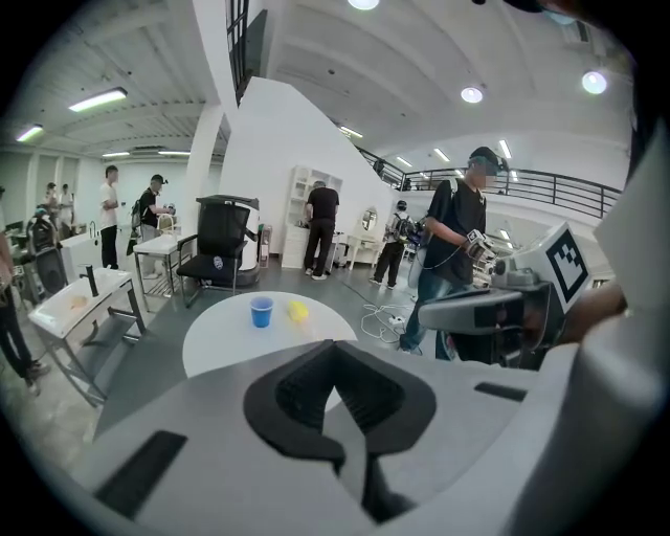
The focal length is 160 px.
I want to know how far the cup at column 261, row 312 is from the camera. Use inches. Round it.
16 in
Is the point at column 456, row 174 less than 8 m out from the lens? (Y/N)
Y
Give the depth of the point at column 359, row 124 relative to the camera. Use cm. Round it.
555 cm
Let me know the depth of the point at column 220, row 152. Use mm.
3379 mm
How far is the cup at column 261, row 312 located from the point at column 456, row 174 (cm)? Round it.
658 cm
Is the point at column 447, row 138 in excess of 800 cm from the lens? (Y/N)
N
